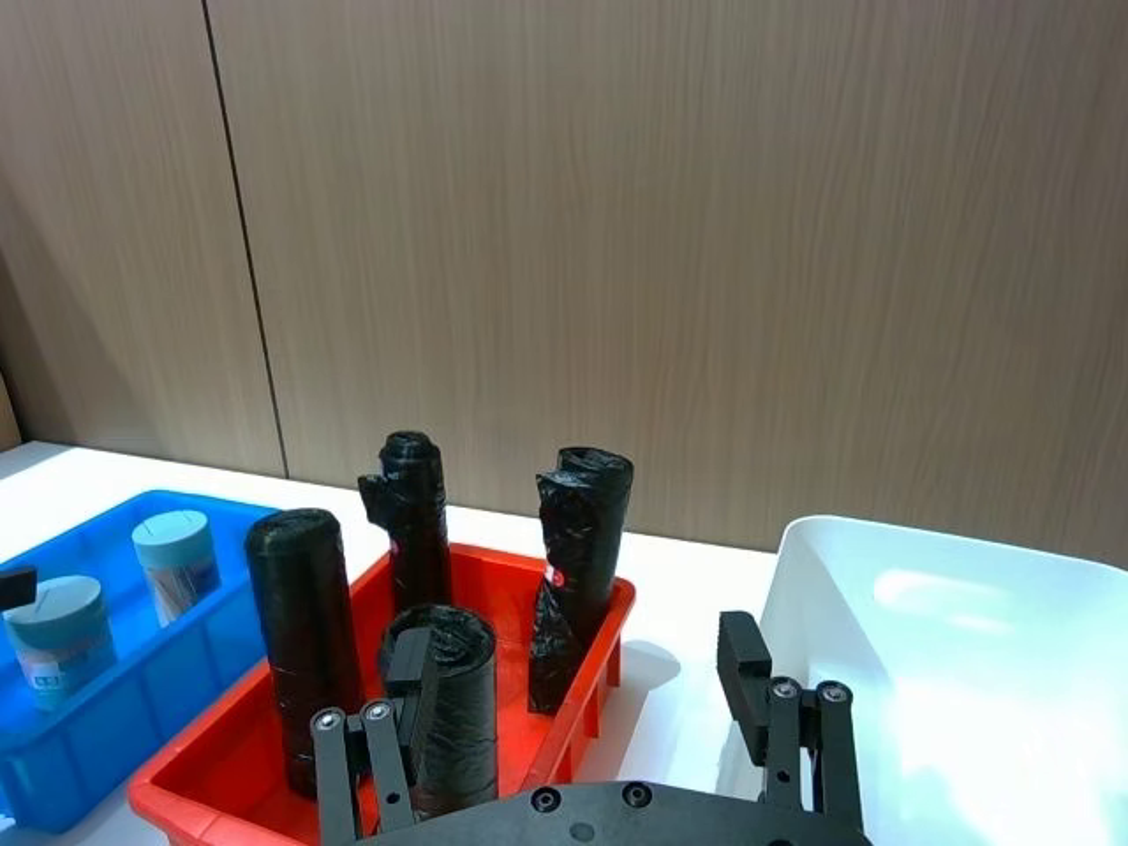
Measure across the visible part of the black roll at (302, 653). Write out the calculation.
Real span ≈ 4.2 cm
Opposite edges: (268, 658), (355, 646)
Apparent span = sqrt((355 - 268)^2 + (658 - 646)^2) = 88 px
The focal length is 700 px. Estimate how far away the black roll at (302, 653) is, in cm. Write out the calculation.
Distance = focal length * real span / apparent span = 700 * 4.2 / 88 = 33.4 cm
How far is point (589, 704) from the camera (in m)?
0.399
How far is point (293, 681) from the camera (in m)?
0.347
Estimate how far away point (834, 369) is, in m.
0.544
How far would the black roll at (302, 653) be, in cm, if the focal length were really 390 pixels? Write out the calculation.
Distance = focal length * real span / apparent span = 390 * 4.2 / 88 = 18.6 cm
